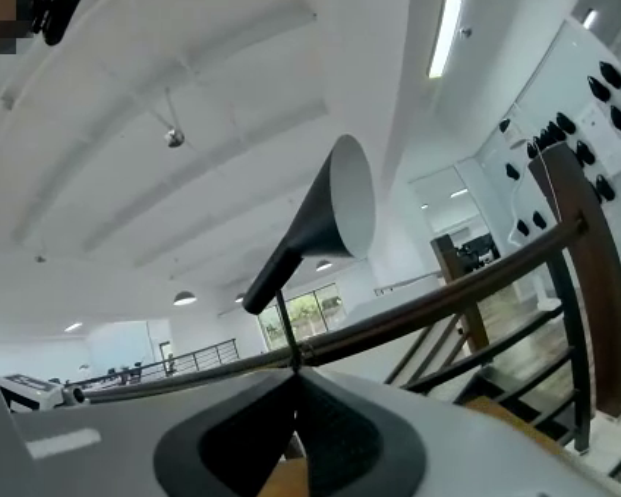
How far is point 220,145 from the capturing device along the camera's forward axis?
296.8 centimetres

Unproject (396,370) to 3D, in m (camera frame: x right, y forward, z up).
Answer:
(0.778, 1.755, -1.075)

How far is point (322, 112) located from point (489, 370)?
12.620ft

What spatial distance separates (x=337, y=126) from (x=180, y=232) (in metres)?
3.74

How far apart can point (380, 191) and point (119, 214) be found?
14.046 ft

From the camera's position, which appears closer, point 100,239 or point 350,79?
point 350,79

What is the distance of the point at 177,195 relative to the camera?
3432 millimetres

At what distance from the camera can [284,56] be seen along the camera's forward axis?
2104mm

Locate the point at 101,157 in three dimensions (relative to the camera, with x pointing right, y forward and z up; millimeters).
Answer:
(-2692, 2098, 1238)

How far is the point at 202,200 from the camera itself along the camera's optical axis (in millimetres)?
3825

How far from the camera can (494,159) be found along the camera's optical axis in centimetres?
267.1

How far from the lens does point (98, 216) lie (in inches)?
112.96

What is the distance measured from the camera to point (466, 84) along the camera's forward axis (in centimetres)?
234.9

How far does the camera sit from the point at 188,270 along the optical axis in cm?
572.5

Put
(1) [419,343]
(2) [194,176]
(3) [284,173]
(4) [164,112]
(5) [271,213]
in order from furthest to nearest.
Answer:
1. (5) [271,213]
2. (3) [284,173]
3. (2) [194,176]
4. (4) [164,112]
5. (1) [419,343]

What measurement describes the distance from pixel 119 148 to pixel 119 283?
3574 mm

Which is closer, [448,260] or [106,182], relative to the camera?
[448,260]

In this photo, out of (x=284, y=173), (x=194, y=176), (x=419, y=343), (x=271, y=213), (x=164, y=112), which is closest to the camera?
(x=419, y=343)

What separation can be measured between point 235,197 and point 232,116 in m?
1.77

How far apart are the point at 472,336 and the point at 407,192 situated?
2.20m

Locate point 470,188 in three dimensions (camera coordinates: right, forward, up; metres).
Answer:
(2.512, 3.036, 0.960)

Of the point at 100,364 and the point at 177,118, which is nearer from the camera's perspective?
the point at 177,118

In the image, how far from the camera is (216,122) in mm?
2575
